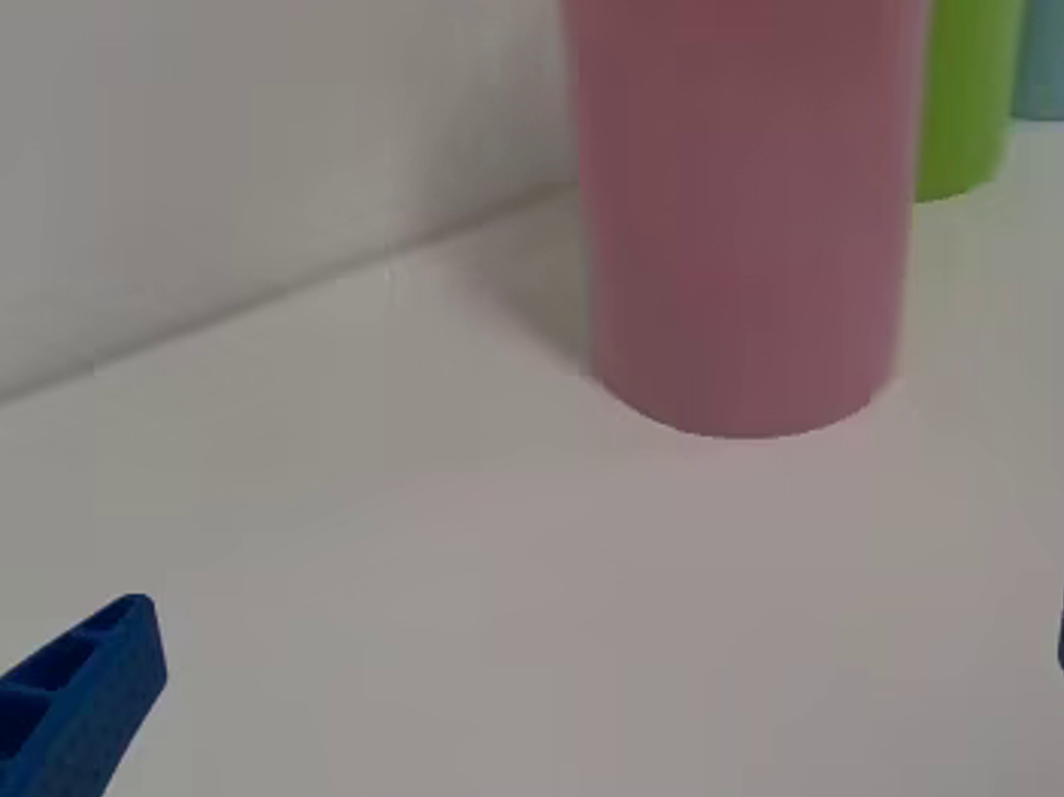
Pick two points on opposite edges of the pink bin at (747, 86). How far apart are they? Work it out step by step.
True size: about 14.2 cm
Edges: (580, 146), (913, 146)
Size in the image = 913 - 580 = 333 px
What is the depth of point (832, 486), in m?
0.513
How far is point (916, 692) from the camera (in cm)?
41.6
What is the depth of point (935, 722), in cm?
40.5
